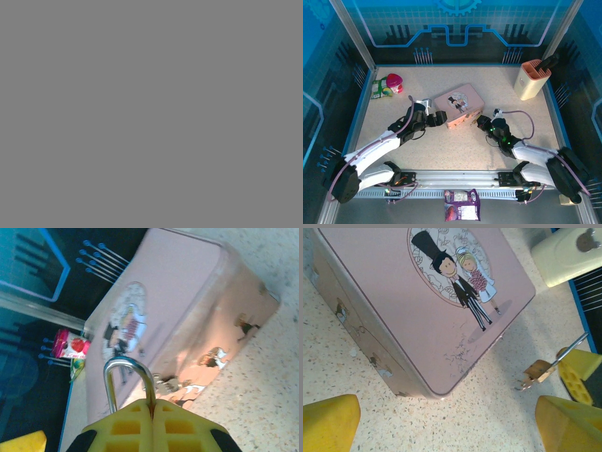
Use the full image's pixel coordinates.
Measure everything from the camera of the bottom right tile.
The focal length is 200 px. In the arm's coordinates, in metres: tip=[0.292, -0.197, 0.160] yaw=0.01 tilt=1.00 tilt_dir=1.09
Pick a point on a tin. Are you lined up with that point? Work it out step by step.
Tin: at (408, 296)
Where the gripper would land if lowered vertically: (362, 406)
Gap right in the image ~ 0.004 m
Gap up in the image ~ 0.091 m
Image right, in the arm's axes = (cos(yaw), sin(yaw)) = (cos(0.01), sin(0.01)) = (1.000, 0.010)
Image up, in the arm's axes = (-sin(yaw), cos(yaw)) = (-0.010, 1.000)
Move = gap right * image right + gap up * image up = 0.004 * (1.000, 0.010) + 0.091 * (-0.010, 1.000) = (0.003, 0.091) m
Target = tip + move = (0.292, -0.197) + (0.003, 0.091) = (0.295, -0.106) m
Length of the move = sqrt(0.003**2 + 0.091**2) = 0.091 m
Lined up (within 0.02 m)? 0.091 >= 0.02, so no
